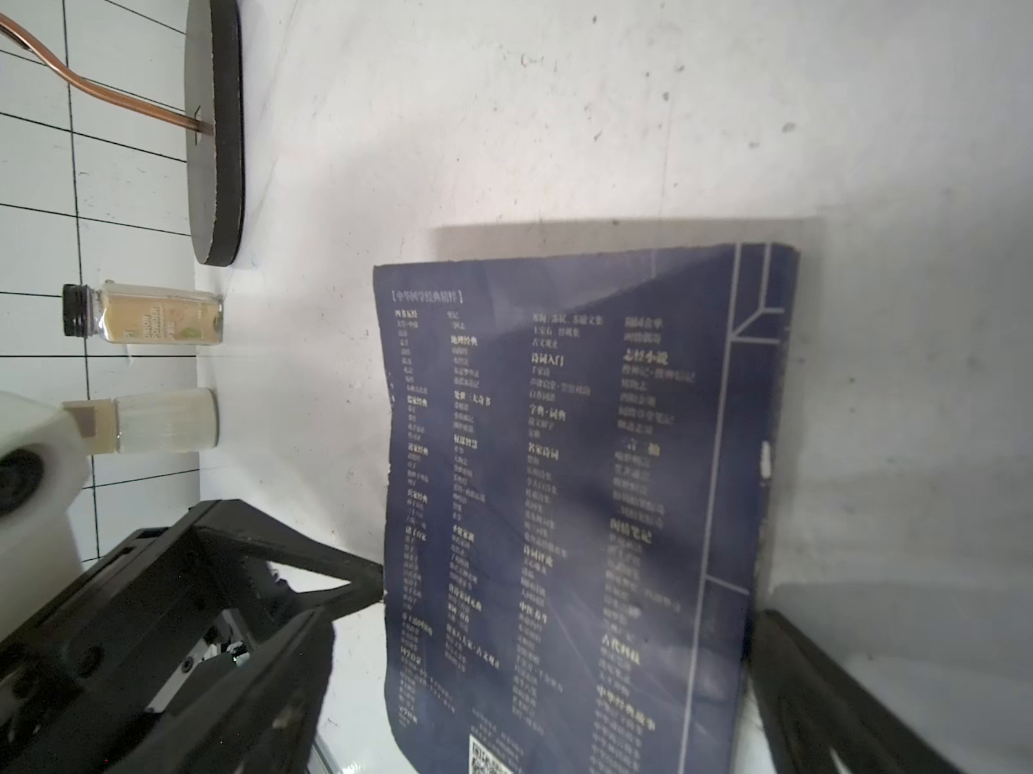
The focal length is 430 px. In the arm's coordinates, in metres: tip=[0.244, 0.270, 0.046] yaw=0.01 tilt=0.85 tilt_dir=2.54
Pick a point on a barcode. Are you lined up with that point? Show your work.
Barcode: at (478, 748)
Spot straight below the gripper: (585, 607)
Error right in the image ≈ -0.043 m
Error up in the image ≈ -0.057 m
Image right, in the arm's axes = (cos(yaw), sin(yaw)) = (cos(0.01), sin(0.01)) = (1.000, 0.010)
Image up, in the arm's axes = (-sin(yaw), cos(yaw)) = (-0.010, 1.000)
Move = error right × image right + error up × image up = -0.043 × (1.000, 0.010) + (-0.057) × (-0.010, 1.000) = (-0.042, -0.057) m
New position = tip + move = (0.244, 0.270) + (-0.042, -0.057) = (0.202, 0.213) m
Distance to move = √((-0.042)² + (-0.057)²) = 0.071 m
Lined up (within 0.02 m)? 0.071 ≥ 0.02, so no
